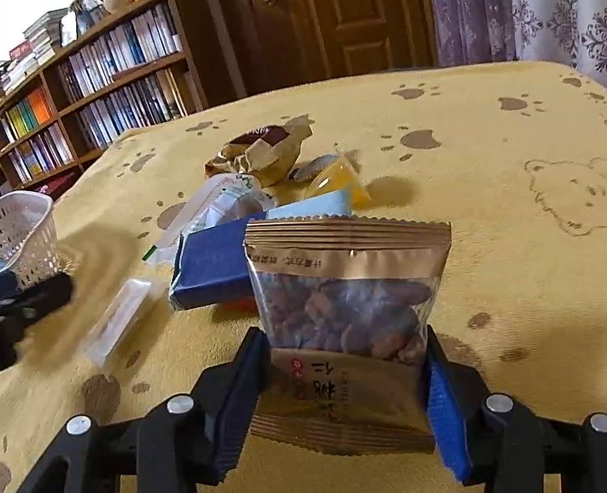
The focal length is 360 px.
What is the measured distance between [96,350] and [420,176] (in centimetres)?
27.6

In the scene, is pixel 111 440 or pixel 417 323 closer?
pixel 111 440

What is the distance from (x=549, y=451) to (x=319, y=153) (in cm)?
32.6

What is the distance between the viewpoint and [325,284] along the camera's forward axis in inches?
4.21

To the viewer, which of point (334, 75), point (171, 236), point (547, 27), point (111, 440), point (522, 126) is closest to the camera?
point (111, 440)

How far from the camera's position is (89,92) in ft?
4.34

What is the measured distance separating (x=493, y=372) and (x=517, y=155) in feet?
0.68

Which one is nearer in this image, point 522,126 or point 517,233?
point 517,233

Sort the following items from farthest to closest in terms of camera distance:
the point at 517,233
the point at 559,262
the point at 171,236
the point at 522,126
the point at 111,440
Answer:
the point at 522,126 → the point at 171,236 → the point at 517,233 → the point at 559,262 → the point at 111,440

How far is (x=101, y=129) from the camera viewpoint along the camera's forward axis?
4.756ft

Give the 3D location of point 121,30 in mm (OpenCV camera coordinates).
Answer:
(-757, -851, 1126)

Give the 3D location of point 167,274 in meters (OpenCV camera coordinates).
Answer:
(-0.108, 0.022, 0.271)

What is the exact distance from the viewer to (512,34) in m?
0.69

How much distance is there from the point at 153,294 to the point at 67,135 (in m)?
1.67

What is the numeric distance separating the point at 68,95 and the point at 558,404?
6.310 feet

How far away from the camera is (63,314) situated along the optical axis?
10.46 inches

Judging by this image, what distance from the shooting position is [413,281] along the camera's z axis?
101mm

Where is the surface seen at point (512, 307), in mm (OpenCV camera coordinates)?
(110, 33, 166)

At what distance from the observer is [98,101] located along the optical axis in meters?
1.35

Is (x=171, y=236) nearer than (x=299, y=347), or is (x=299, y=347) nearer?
(x=299, y=347)

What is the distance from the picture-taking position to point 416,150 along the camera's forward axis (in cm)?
30.8

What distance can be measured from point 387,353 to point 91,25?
1.68 m

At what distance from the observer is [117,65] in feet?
4.03
